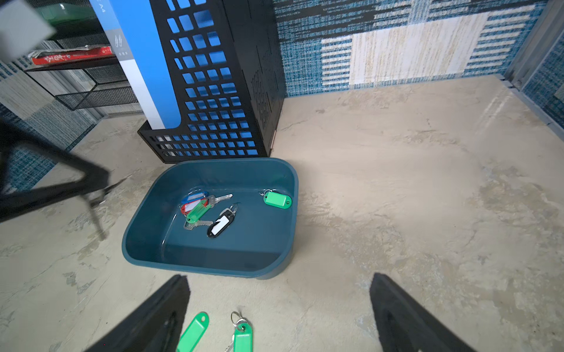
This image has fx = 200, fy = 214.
the black perforated file holder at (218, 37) L/R of the fingertips = left
L/R offset from the jaws to the green tag at (194, 331) = 11 centimetres to the left
the black perforated file holder forward separation from the fingertips along the tool axis = 24 centimetres
gap fingertips the black-tagged key = 26 centimetres
TCP to the green tag at (194, 331) along tool axis = 8 centimetres
